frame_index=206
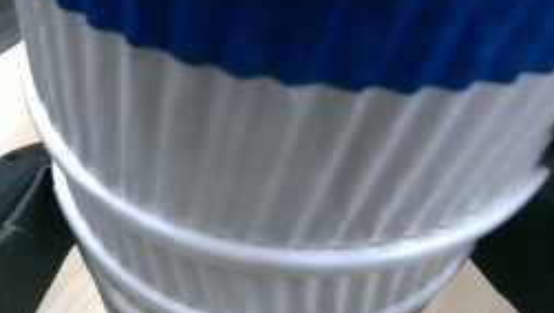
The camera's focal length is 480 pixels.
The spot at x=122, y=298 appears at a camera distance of 2.7 inches.
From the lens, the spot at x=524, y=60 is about 1.8 inches away.
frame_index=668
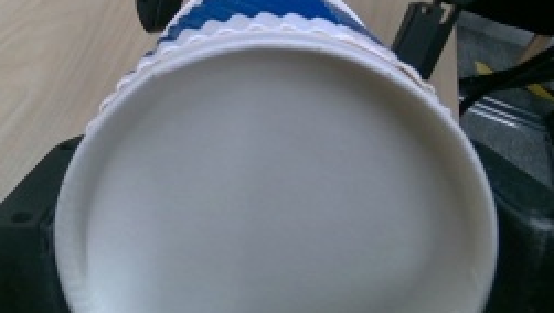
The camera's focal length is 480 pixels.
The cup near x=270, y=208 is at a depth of 2.9 inches.
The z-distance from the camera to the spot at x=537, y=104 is 49.2 inches.
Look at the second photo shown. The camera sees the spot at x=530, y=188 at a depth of 3.2 inches.
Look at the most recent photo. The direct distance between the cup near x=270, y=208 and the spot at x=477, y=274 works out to 1.3 inches.
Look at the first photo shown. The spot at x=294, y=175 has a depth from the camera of 2.0 inches.
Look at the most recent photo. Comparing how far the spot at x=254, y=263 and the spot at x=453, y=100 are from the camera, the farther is the spot at x=453, y=100.
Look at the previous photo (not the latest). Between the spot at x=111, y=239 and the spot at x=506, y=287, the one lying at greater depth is the spot at x=506, y=287.
